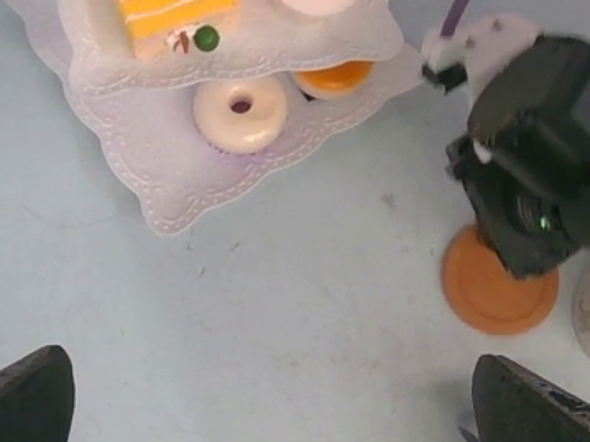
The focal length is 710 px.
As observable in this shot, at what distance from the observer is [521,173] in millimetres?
339

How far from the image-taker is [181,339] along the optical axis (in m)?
0.513

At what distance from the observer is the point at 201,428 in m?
0.500

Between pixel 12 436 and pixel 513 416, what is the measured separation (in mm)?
86

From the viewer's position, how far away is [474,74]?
39.9cm

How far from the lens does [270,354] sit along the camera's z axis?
20.35 inches

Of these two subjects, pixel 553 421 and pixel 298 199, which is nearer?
pixel 553 421

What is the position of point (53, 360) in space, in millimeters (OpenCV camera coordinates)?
(-47, 27, 135)

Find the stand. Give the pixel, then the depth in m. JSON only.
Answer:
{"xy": [145, 201], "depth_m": 0.514}

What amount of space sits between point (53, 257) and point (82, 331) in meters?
0.060

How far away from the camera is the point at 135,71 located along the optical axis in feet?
1.325

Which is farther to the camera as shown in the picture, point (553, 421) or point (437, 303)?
point (437, 303)

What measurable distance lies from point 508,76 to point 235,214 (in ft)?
0.825

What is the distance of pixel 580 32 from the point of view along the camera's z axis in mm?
599

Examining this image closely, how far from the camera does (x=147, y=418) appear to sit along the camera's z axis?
49.8 cm

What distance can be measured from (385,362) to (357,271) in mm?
71

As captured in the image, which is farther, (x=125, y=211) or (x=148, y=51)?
(x=125, y=211)

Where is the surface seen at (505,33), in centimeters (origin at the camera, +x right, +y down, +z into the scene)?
(11.7, -10.4, 40.8)
